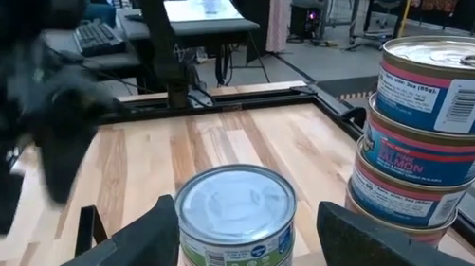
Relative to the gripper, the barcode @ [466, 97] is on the right.
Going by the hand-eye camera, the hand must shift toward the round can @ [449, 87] up.
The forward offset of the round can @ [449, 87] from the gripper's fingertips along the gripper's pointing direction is 0.082 m.
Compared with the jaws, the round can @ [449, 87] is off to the right.
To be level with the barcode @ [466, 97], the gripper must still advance 0.079 m.
